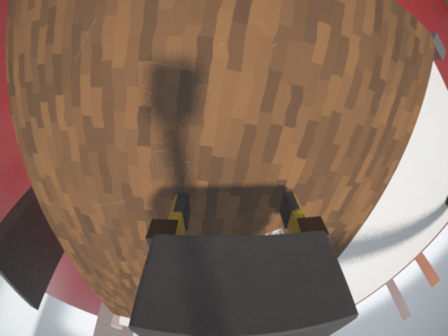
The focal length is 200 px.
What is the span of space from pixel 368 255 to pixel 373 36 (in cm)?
33.6

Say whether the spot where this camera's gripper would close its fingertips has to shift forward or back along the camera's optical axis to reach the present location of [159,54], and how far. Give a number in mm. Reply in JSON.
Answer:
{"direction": "back", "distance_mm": 52}

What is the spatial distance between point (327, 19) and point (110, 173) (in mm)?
209

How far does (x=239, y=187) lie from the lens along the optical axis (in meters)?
0.17

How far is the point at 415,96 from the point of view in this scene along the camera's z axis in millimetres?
128

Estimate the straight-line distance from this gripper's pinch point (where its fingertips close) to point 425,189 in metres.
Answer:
0.30

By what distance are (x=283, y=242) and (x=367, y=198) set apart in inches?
6.42

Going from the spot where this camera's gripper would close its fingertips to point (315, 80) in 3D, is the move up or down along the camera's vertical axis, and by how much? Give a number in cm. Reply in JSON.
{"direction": "up", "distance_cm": 9.1}

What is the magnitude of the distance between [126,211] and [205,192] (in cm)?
8.2

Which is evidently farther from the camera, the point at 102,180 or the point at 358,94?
the point at 102,180

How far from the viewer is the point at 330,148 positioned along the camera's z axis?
0.15 meters

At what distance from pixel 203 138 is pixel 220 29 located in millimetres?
77

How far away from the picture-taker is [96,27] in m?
0.10

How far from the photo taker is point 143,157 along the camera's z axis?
15.0 centimetres

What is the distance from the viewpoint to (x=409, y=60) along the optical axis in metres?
0.11

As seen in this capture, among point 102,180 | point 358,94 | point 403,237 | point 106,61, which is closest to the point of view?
point 106,61

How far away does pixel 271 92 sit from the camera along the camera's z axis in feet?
0.43

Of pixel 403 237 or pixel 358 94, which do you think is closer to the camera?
pixel 358 94

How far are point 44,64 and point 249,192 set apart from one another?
0.21m

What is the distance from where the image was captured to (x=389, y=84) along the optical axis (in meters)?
0.12

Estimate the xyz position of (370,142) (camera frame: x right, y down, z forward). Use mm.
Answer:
(136, -24, 153)

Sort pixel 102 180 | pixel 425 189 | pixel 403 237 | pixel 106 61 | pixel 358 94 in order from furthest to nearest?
1. pixel 403 237
2. pixel 425 189
3. pixel 102 180
4. pixel 358 94
5. pixel 106 61

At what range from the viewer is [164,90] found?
125 millimetres

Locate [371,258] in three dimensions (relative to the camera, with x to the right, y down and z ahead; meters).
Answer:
(0.271, 0.165, 0.277)

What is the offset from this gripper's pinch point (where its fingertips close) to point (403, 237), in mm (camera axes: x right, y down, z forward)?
(329, 103, 97)

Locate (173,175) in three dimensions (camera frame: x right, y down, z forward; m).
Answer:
(-0.041, 0.006, 0.160)

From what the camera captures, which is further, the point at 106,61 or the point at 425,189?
the point at 425,189
